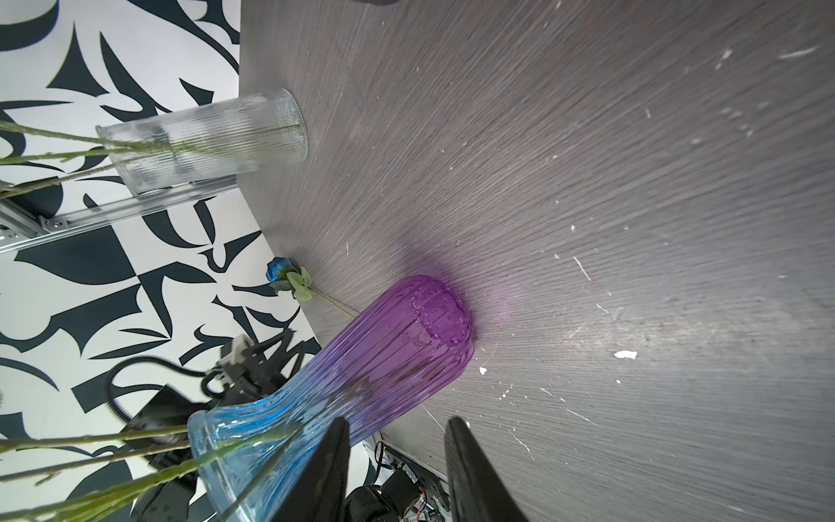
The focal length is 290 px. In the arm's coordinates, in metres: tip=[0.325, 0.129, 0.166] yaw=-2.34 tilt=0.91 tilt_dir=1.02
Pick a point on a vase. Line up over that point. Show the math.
Vase: at (401, 350)
Spot straight below the gripper: (598, 252)
Error right in the image ≈ -0.084 m
Error up in the image ≈ -0.105 m
Image right, in the arm's axes = (cos(yaw), sin(yaw)) = (cos(-2.34), sin(-2.34)) = (-0.696, -0.718)
Image up, in the arm's axes = (-sin(yaw), cos(yaw)) = (0.718, -0.696)
Move = error right × image right + error up × image up = -0.084 × (-0.696, -0.718) + (-0.105) × (0.718, -0.696) = (-0.017, 0.133) m
New position = tip + move = (0.325, 0.129) + (-0.017, 0.133) = (0.308, 0.262) m
Distance to move = √((-0.017)² + 0.133²) = 0.134 m
Lined up already (within 0.02 m)? 0.134 ≥ 0.02, so no
